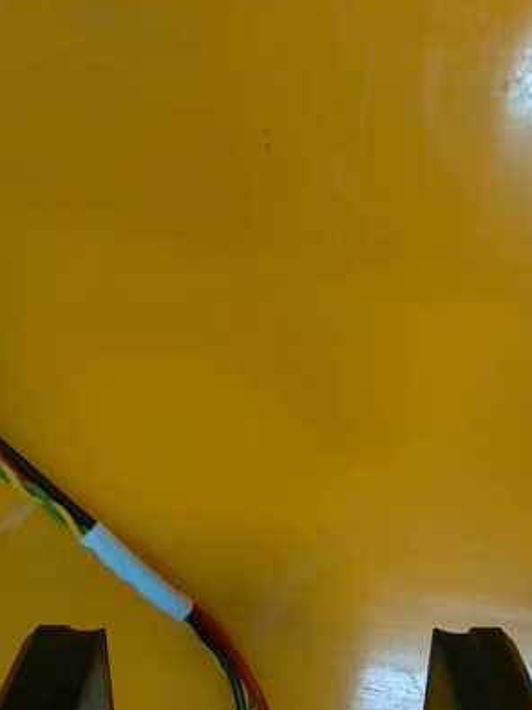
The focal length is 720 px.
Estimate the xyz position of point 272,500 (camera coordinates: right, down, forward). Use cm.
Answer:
(0.1, 2.7, 13.4)

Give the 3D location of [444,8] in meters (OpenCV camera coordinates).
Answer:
(0.029, -0.056, 0.111)

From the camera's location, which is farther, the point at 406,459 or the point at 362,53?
the point at 406,459

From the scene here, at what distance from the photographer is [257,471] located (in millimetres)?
132

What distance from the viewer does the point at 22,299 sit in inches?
4.80

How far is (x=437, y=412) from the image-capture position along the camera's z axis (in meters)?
0.130

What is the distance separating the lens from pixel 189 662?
0.143 metres

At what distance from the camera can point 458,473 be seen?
0.439ft

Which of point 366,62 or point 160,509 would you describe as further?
point 160,509

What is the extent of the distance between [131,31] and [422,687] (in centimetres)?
13.4

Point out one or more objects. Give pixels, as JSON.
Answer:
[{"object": "red-and-yellow cable", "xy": [136, 567]}]

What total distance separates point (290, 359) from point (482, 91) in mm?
56

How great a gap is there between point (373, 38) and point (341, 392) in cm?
6.0

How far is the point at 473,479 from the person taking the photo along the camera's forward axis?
13.4 cm

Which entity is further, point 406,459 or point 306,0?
point 406,459

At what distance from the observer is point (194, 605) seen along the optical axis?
13.8 centimetres

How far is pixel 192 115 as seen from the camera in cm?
11.4

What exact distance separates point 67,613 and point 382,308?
82 mm
